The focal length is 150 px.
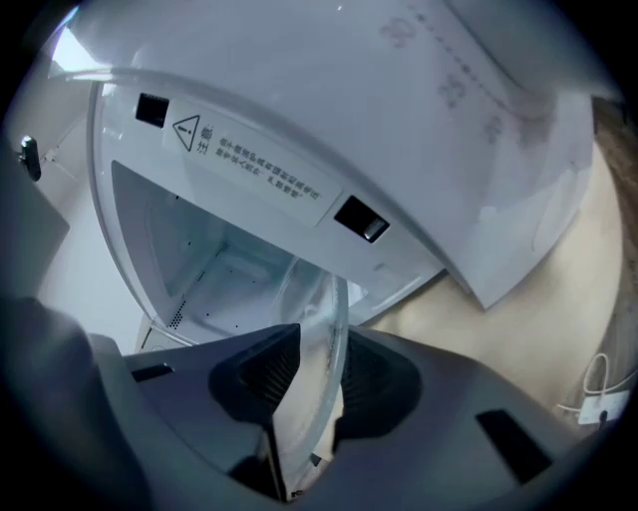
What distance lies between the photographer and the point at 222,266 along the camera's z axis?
0.336 m

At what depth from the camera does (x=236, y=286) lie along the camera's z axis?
0.334 meters

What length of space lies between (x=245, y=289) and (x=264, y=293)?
0.048 m

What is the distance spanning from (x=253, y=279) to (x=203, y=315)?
0.497 feet

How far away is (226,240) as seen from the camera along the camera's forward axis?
351mm

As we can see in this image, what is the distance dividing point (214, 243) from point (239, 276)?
10.5 cm

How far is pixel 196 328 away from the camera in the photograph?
0.700ft

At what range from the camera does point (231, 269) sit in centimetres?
35.0

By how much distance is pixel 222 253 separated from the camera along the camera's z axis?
34.8cm

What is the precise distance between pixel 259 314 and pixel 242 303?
0.153 feet

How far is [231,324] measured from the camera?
267 millimetres

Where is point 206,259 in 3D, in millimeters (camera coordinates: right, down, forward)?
(-265, 20, 304)

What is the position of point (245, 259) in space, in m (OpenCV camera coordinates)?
(-0.202, 0.023, 0.383)

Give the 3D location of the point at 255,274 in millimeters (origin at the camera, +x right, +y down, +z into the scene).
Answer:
(-173, 63, 382)

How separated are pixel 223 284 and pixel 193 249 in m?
0.106

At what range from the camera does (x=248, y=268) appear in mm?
379

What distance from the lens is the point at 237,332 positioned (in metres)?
0.264
